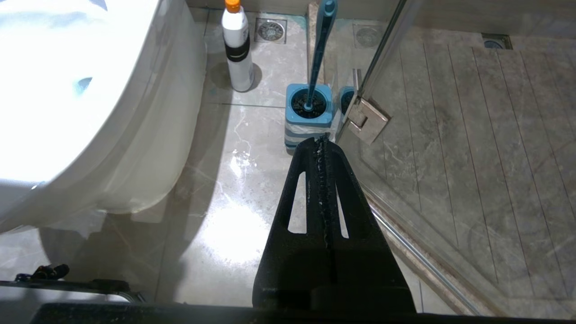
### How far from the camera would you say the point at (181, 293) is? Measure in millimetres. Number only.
637

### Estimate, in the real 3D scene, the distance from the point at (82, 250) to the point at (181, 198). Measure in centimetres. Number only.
24.7

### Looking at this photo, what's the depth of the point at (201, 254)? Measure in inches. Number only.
26.4

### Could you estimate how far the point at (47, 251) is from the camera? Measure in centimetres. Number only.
65.8

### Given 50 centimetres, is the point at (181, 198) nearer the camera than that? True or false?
False

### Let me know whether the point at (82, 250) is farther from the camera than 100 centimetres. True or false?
False

